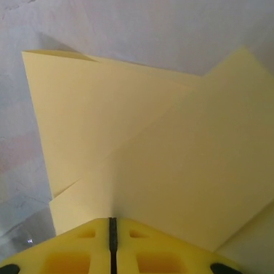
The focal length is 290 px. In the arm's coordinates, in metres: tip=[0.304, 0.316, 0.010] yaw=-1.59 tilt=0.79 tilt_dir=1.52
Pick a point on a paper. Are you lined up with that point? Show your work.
Paper: pixel (171, 139)
Where the gripper would land if it went straight down: (119, 230)
Gap right in the picture ~ 0.018 m
Gap up in the picture ~ 0.040 m
Picture right, in the arm's axes = (cos(yaw), sin(yaw)) = (cos(-1.59), sin(-1.59)) = (-0.019, -1.000)
Picture up, in the arm's axes = (-sin(yaw), cos(yaw)) = (1.000, -0.019)
Move = gap right * picture right + gap up * picture up = 0.018 * (-0.019, -1.000) + 0.040 * (1.000, -0.019) = (0.040, -0.019) m
New position = tip + move = (0.304, 0.316) + (0.040, -0.019) = (0.344, 0.297) m
Distance to move = sqrt(0.040**2 + (-0.019)**2) = 0.044 m
Lined up (within 0.02 m)? 0.044 >= 0.02, so no
